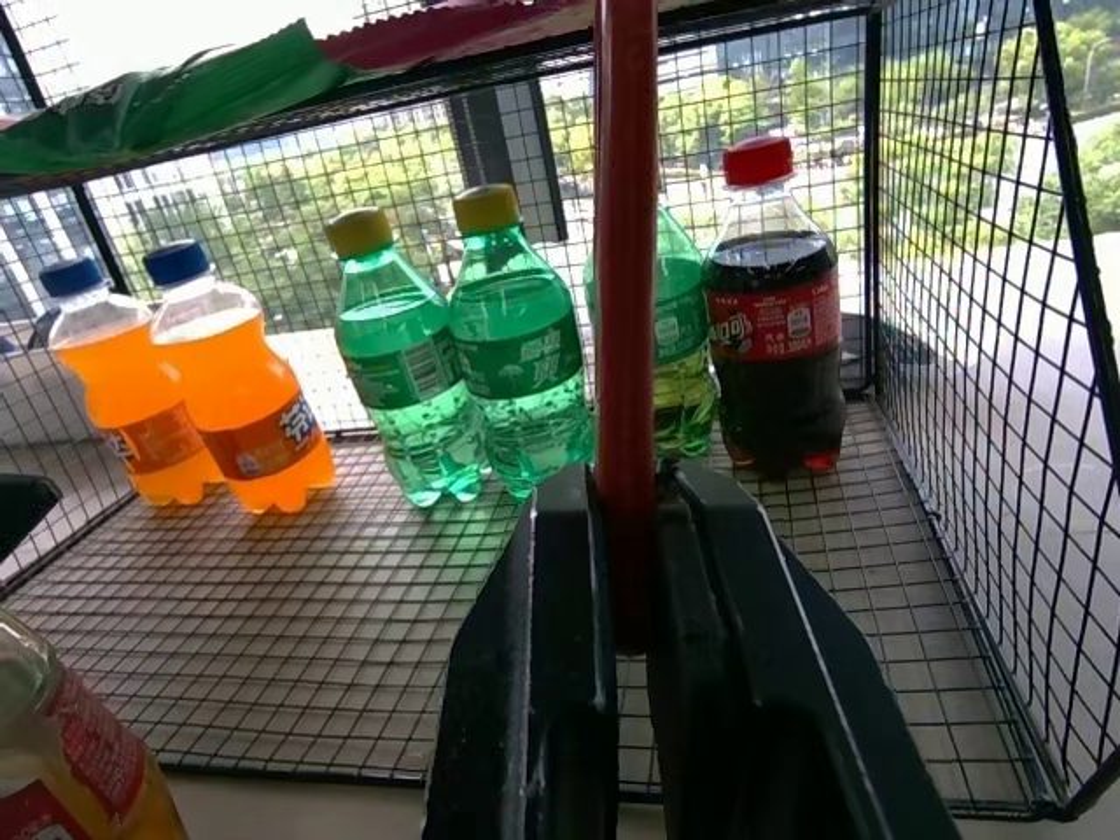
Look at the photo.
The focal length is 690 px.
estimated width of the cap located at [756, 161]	0.03 metres.
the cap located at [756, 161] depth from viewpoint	0.29 metres.
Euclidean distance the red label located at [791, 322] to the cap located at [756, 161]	0.07 metres.
